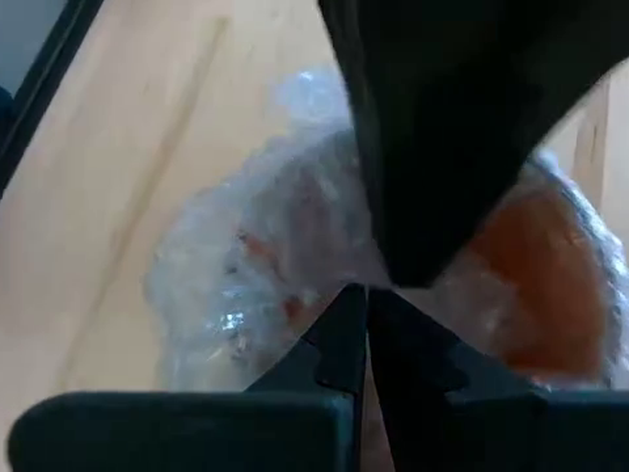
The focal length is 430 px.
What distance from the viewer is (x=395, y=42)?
59 millimetres

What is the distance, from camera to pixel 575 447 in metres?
0.035

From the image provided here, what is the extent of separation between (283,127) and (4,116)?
145mm

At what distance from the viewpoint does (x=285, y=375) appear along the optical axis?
0.062 metres

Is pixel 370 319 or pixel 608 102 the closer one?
pixel 370 319

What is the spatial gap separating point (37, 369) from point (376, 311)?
17.9 cm

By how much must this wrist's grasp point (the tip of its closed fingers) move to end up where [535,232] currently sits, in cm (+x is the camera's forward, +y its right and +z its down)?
(0.3, 4.3, -2.0)

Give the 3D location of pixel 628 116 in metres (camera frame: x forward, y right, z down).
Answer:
(0.204, 0.159, -0.061)

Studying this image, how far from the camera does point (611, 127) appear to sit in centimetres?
20.3

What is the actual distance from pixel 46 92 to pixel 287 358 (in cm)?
23.2

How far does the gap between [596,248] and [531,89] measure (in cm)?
6.2

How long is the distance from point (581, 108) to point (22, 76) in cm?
29.1

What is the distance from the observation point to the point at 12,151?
8.77 inches

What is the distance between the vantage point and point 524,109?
0.209 ft

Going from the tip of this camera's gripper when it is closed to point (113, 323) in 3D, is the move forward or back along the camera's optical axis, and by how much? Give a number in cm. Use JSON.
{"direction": "forward", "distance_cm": 9.0}

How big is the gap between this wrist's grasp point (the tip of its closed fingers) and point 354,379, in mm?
48

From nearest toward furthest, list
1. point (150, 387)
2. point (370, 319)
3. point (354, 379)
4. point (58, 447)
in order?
point (58, 447) < point (354, 379) < point (370, 319) < point (150, 387)

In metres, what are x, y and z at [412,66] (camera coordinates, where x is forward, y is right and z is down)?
(0.060, 0.014, -0.024)

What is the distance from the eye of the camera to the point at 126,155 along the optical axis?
0.217 m

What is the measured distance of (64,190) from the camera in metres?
0.214

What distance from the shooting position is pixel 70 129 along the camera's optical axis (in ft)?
0.727

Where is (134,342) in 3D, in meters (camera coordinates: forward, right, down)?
(0.195, -0.081, 0.048)

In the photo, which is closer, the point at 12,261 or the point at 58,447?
the point at 58,447

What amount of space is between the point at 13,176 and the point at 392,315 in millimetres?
216

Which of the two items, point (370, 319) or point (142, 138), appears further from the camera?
point (142, 138)

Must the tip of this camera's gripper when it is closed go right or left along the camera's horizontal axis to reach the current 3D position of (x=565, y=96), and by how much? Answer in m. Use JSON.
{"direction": "right", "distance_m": 0.022}

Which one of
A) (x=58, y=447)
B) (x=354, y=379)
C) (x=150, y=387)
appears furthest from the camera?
(x=150, y=387)
